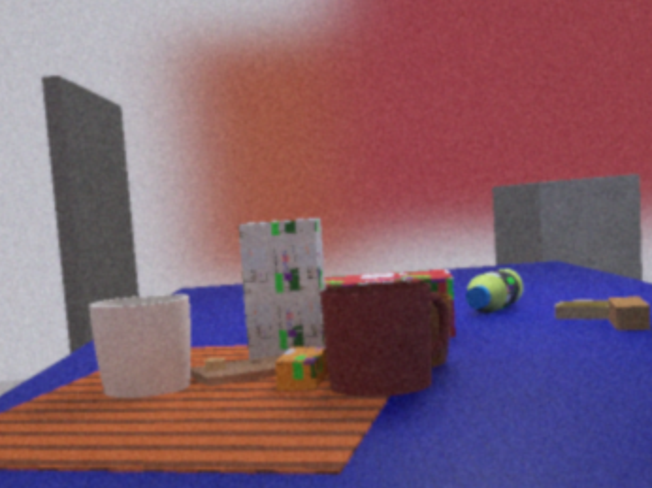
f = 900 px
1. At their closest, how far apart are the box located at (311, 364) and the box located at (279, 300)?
9.5 cm.
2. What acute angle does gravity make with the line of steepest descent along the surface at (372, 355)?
3 deg.
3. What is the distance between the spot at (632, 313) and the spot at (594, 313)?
10.5 cm.
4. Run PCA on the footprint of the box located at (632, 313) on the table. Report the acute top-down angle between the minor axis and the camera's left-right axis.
11 deg.
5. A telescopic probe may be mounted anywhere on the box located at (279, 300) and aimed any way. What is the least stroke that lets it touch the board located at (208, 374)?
1.9 cm.
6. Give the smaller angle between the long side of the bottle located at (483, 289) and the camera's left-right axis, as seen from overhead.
61 deg.
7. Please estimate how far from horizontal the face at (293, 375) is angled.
90 deg.
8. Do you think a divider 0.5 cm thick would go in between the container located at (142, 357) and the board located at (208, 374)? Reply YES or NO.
YES.
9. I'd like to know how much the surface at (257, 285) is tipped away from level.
90 deg.
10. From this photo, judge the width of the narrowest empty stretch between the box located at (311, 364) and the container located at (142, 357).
9.0 cm.
